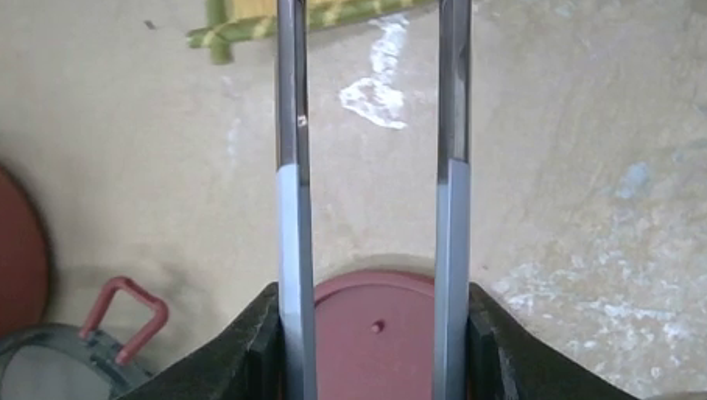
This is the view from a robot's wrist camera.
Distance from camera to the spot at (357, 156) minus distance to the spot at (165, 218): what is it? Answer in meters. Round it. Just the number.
-0.06

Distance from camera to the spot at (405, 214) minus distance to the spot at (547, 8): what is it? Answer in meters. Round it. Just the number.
0.05

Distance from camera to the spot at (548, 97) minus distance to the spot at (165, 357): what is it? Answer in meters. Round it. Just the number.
-0.13

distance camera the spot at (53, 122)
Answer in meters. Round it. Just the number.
0.40

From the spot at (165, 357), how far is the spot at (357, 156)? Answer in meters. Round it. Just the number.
0.18

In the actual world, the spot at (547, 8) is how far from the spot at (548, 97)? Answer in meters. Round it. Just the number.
0.03

